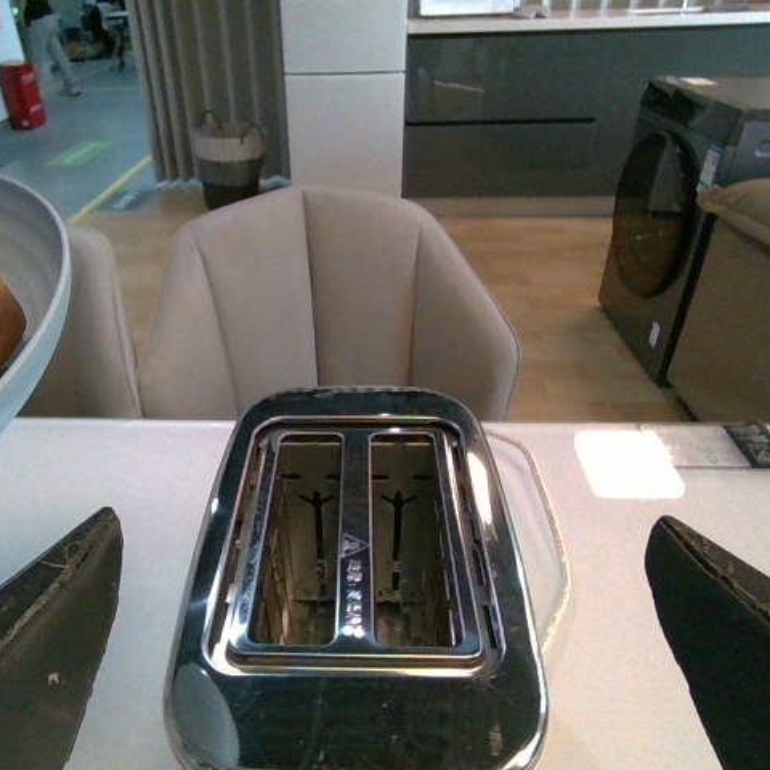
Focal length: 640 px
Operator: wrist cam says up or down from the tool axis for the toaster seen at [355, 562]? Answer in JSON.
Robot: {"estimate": "down"}
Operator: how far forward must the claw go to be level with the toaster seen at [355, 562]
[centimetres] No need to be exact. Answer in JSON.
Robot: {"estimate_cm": 14}
